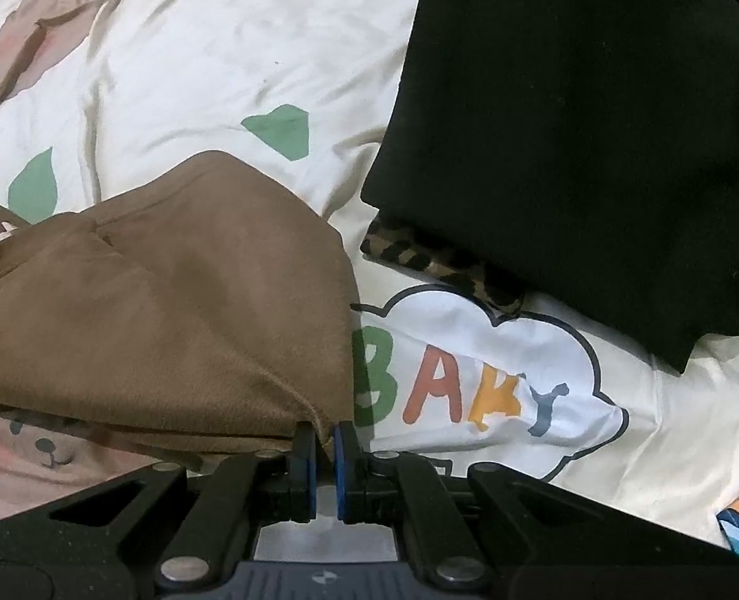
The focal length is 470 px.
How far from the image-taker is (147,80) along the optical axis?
1.065 feet

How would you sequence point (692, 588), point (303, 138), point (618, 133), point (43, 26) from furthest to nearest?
point (43, 26), point (303, 138), point (618, 133), point (692, 588)

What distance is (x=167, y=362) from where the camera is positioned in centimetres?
16.7

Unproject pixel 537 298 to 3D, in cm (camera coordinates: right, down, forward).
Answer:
(9.4, -0.2, 25.0)

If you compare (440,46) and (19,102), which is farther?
(19,102)

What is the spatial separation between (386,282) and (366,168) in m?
0.077

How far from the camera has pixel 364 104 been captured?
11.93 inches

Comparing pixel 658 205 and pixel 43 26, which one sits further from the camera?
pixel 43 26

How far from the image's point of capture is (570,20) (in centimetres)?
21.3

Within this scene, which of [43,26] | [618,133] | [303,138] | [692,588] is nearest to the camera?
[692,588]

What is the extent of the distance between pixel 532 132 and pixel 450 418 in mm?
153

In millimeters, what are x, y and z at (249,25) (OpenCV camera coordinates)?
(-97, -238, 342)

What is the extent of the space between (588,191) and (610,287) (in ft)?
0.169

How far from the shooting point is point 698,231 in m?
0.218

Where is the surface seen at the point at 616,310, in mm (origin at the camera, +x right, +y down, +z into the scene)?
(135, 4, 229)

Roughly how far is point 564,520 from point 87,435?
219mm

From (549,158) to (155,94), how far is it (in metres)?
0.292

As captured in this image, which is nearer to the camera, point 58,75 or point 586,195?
point 586,195

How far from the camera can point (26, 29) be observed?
0.358 metres

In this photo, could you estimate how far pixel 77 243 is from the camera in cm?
20.1

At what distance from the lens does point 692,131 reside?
0.701 feet

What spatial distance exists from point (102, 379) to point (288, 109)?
22.4 cm

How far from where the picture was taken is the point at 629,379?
23.7 cm
